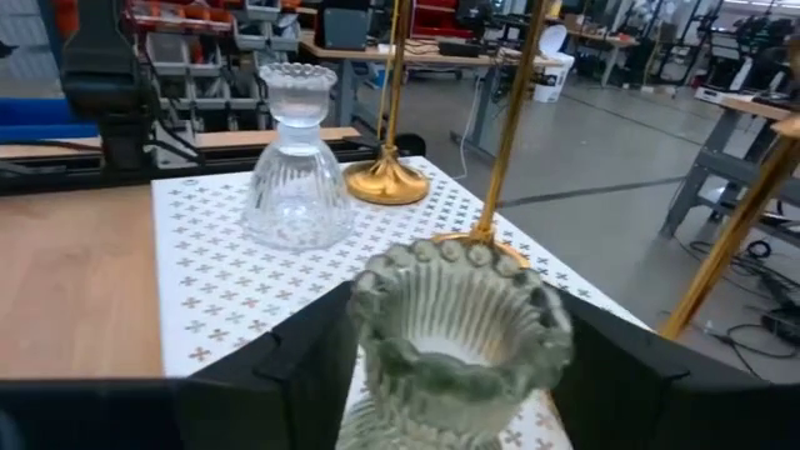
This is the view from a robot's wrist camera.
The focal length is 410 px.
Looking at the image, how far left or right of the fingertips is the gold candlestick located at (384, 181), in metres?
left: 0.02
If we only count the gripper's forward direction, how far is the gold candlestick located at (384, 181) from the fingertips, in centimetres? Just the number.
19
